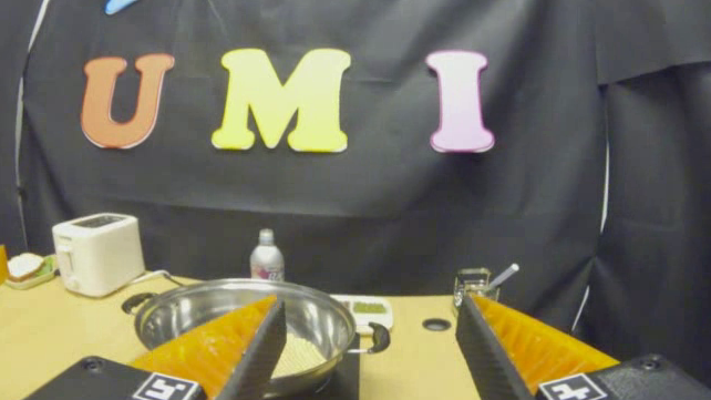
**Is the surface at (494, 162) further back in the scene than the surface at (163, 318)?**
yes

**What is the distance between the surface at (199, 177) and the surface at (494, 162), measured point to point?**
Somewhere around 30.3 inches.

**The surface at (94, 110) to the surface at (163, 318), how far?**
It comes to 31.4 inches.

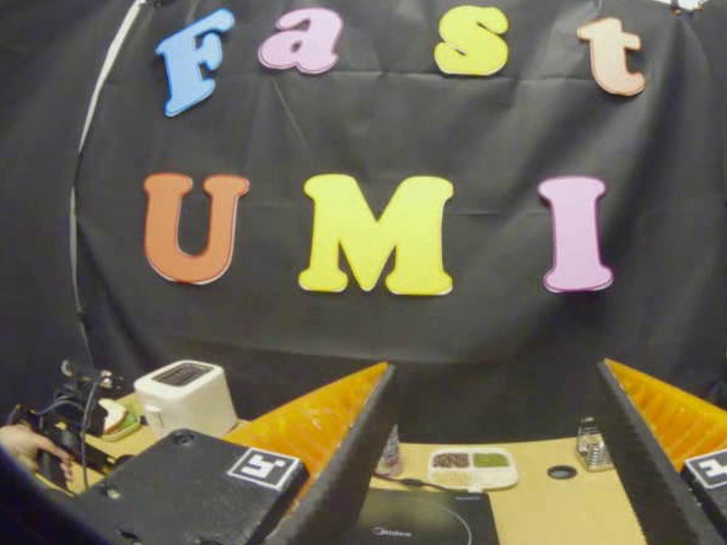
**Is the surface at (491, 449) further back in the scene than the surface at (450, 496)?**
yes

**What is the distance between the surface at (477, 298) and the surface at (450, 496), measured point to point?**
Somewhere around 19.6 inches.

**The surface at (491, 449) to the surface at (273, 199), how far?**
It comes to 31.2 inches.

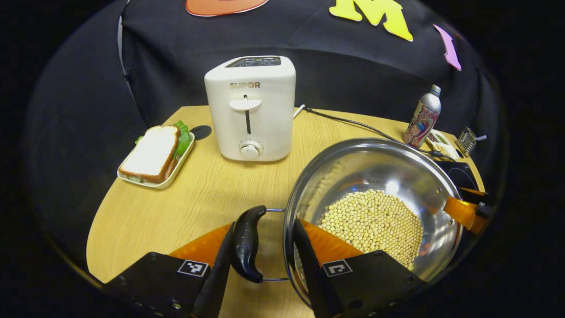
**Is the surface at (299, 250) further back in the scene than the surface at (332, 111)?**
no

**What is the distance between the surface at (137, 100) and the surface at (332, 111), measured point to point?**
Somewhere around 26.9 inches.

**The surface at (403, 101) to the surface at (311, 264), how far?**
It comes to 27.4 inches.

